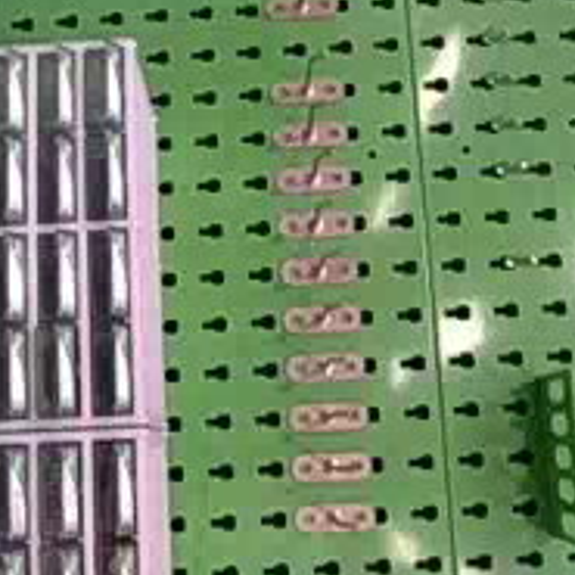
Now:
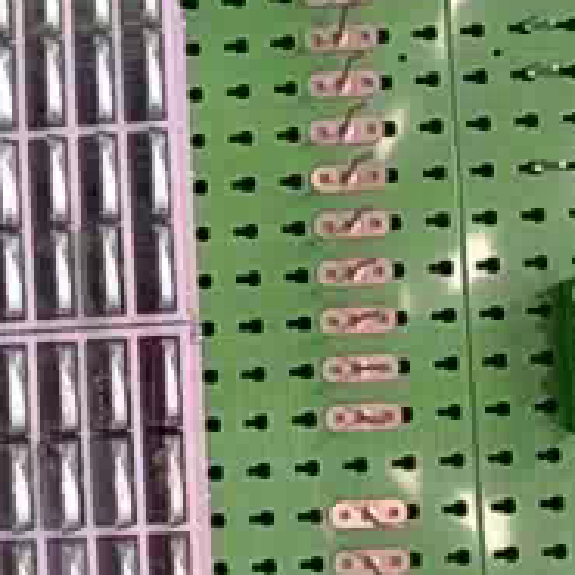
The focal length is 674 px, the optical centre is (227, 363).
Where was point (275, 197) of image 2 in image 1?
[245, 290]
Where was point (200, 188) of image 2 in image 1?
[169, 281]
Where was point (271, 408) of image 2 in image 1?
[239, 508]
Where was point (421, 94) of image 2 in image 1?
[391, 190]
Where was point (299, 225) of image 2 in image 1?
[270, 318]
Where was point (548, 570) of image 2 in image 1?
out of view
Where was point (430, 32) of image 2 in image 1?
[399, 130]
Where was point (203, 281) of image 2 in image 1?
[170, 375]
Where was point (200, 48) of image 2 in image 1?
[171, 143]
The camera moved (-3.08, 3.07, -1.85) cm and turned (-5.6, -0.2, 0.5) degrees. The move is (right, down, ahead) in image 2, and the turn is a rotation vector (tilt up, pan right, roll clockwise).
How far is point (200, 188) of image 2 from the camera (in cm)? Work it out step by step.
Match in image 1: (169, 281)
Lens distortion: small
Without the rotation = (169, 281) rotated by (5.6, 0.2, -0.5) degrees = (169, 214)
Shift in x = 169 - 200 = -31 px
Pixels from centre = 169 - 227 = -58 px
Depth = (focal length * move right - pixels from centre * move ahead) / shift = (674 * (-3.08) - (-58) * (-1.85)) / (-31) = (-2075.92 - 107.3) / (-31) = -2183.22 / (-31) = 70.4 cm
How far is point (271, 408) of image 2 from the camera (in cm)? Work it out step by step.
Match in image 1: (239, 508)
Lens distortion: small
Without the rotation = (239, 508) rotated by (5.6, 0.2, -0.5) degrees = (242, 440)
Shift in y = 440 - 408 = 32 px
Pixels from centre = 440 - 363 = 77 px
Depth = (focal length * move down - pixels from centre * move ahead) / shift = (674 * 3.07 - 77 * (-1.85)) / 32 = (2069.18 - (-142.45)) / 32 = 2211.63 / 32 = 69.1 cm
